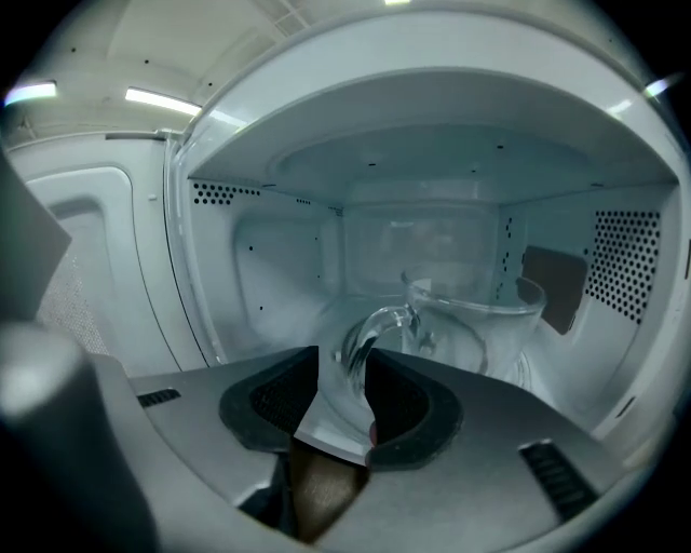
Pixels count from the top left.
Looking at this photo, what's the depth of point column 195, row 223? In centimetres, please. I'd say 8.7 cm.
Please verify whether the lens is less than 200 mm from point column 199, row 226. yes
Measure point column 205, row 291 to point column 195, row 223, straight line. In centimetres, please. That's roughly 4.9 cm.
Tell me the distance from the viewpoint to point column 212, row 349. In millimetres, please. 101 mm.
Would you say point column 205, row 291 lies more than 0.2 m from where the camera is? no
